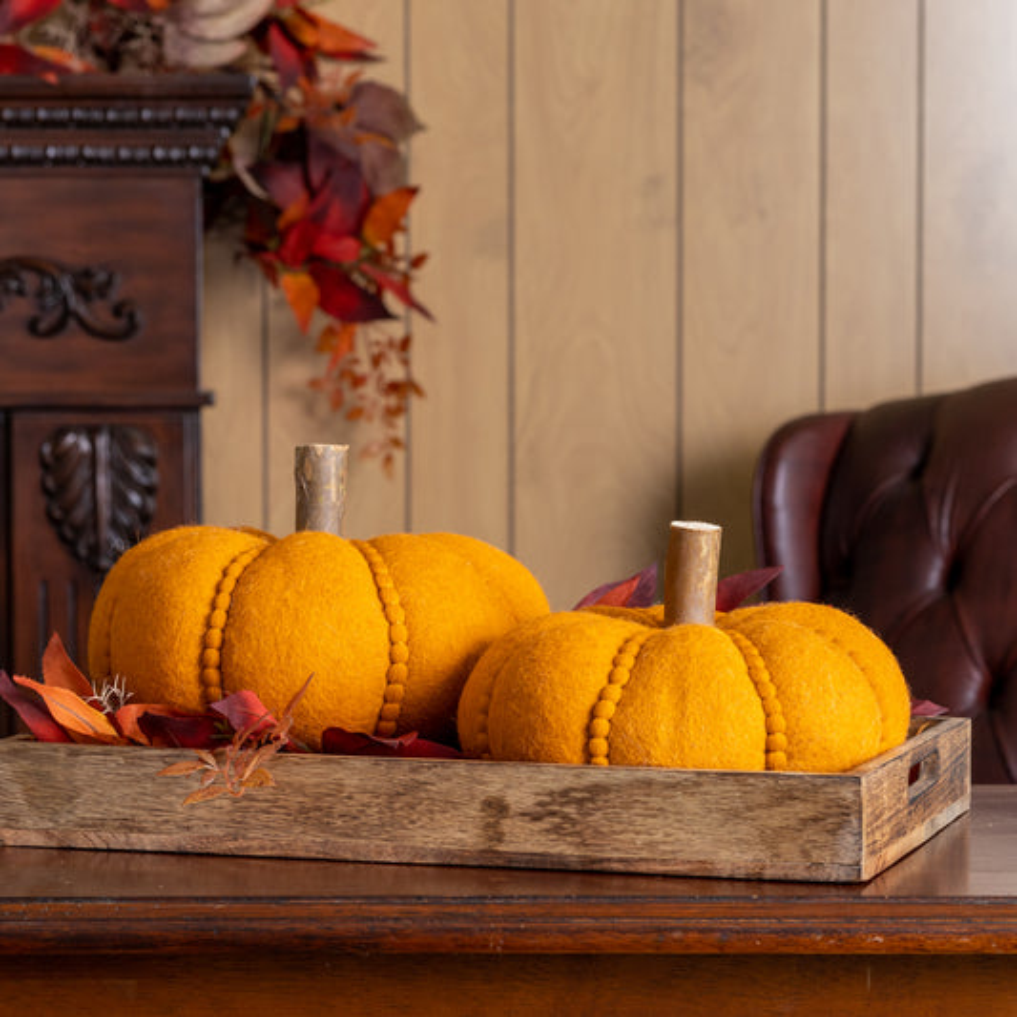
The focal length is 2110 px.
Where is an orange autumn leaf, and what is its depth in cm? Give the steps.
Pixel: (75, 714)
Edge pixels: (14, 676), (124, 743)
Size in pixels = √((124 − 14)² + (743 − 676)²) = 129 px
Actual size ≈ 7.0 cm
Distance = focal length × actual size ÷ size in pixels = 2110 × 7.0 ÷ 129 = 114.5 cm
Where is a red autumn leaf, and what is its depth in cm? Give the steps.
Pixel: (384, 745)
Edge pixels: (321, 739), (460, 752)
Size in pixels = √((460 − 321)² + (752 − 739)²) = 140 px
Actual size ≈ 7.4 cm
Distance = focal length × actual size ÷ size in pixels = 2110 × 7.4 ÷ 140 = 111.5 cm
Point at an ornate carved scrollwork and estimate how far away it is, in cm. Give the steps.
Pixel: (100, 489)
Edge pixels: (100, 426), (100, 573)
Size in pixels = 573 − 426 = 147 px
Actual size ≈ 14.5 cm
Distance = focal length × actual size ÷ size in pixels = 2110 × 14.5 ÷ 147 = 208.1 cm
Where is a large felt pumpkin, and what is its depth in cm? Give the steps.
Pixel: (310, 622)
Edge pixels: (92, 622), (546, 611)
Size in pixels = √((546 − 92)² + (622 − 611)²) = 454 px
Actual size ≈ 24.8 cm
Distance = focal length × actual size ÷ size in pixels = 2110 × 24.8 ÷ 454 = 115.3 cm
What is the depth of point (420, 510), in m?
2.480
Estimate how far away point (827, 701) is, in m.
1.068
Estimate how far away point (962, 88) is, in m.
2.466
